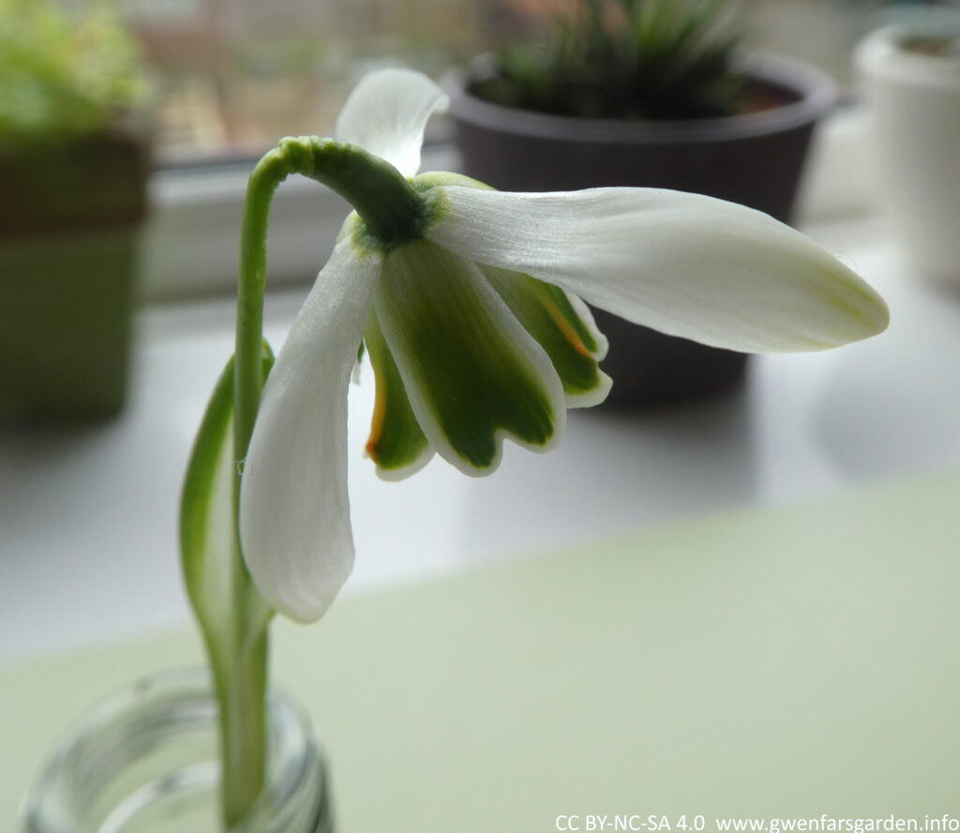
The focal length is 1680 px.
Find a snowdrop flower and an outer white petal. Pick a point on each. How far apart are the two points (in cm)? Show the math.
Snowdrop flower: pixel (494, 325), depth ≈ 10.4 cm
Outer white petal: pixel (668, 264), depth ≈ 9.7 cm
Difference in the image plane ≈ 1.0 cm
Depth difference = 10.4 - 9.7 = 0.7 cm
Straight-line distance = sqrt(difference in the image plane^2 + depth difference^2) = sqrt(1.0^2 + 0.7^2) = 1.2 cm
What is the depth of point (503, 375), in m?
0.105
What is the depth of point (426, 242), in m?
0.102
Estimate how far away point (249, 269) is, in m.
0.103
